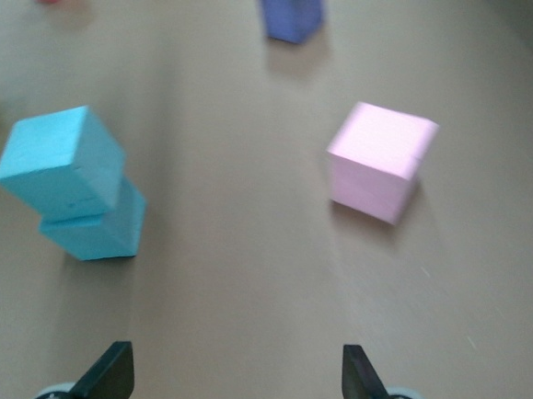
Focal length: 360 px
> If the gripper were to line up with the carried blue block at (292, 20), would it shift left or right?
right
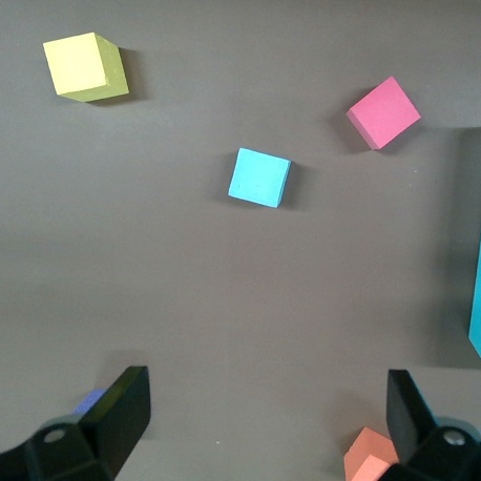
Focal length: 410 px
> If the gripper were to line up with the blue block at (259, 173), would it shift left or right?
left
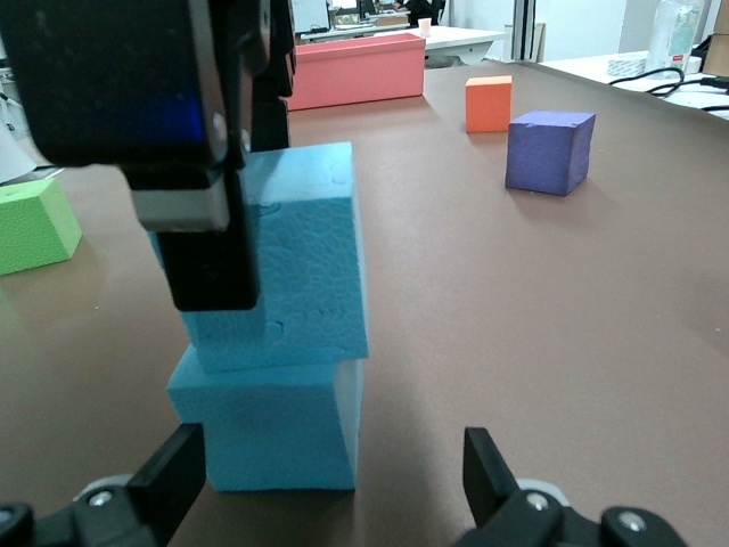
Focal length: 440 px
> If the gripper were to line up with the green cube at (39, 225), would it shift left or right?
left
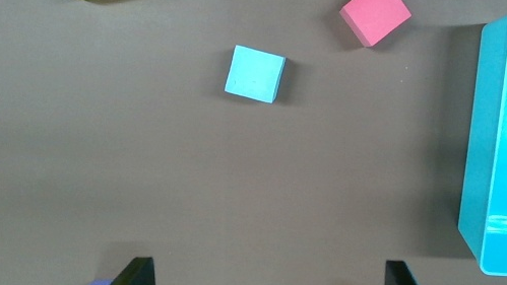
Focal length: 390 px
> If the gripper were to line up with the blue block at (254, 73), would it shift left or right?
left
